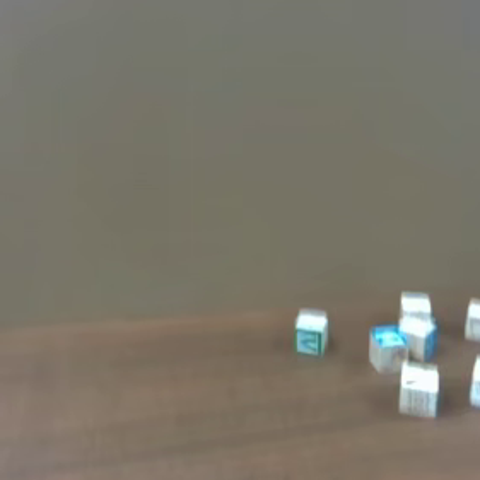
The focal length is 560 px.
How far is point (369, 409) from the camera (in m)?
0.488
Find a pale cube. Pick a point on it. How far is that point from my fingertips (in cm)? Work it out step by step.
Where the fingertips would meet: pixel (238, 429), depth ≈ 9.5 cm
Pale cube: pixel (419, 395), depth ≈ 46.9 cm
Ahead = object depth - fingertip depth = 46.9 - 9.5 = 37.4 cm
Right of the fingertips ≈ 15.0 cm
Down from the fingertips ≈ 10.4 cm
Straight-line distance = sqrt(ahead^2 + right^2 + down^2) = sqrt(37.4^2 + 15.0^2 + 10.4^2) = 41.6 cm
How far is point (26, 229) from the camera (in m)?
0.604
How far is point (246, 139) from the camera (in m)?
0.604
